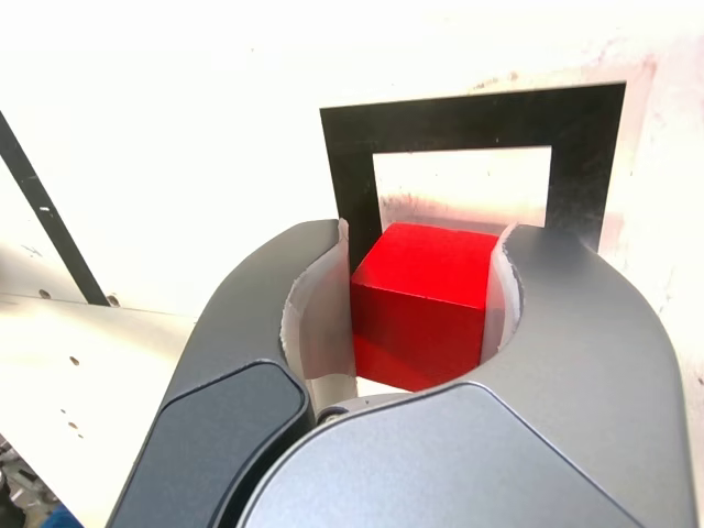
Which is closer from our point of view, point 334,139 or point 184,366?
point 184,366

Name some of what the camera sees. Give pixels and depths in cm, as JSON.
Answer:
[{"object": "red cube", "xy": [420, 305], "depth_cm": 11.4}]

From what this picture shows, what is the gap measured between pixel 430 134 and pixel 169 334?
205 millimetres

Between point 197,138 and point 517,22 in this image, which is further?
point 197,138

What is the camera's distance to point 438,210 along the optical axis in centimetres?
16.4

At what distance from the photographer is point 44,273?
276 mm

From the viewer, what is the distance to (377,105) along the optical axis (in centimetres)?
15.0

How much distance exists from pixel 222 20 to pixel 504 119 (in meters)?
0.104

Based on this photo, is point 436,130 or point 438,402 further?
point 436,130

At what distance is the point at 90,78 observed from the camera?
18.3 cm

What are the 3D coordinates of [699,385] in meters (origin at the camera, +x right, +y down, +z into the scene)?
(0.138, 0.048, 0.167)

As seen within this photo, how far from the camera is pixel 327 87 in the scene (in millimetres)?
152

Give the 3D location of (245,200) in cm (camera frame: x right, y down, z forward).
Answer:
(-4.6, -2.8, 19.1)

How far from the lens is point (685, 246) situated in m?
0.142

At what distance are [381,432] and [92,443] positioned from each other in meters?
0.460

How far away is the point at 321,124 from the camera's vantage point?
0.526ft

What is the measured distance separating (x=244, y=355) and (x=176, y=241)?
6.39 inches

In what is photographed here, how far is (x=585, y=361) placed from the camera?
0.214 ft
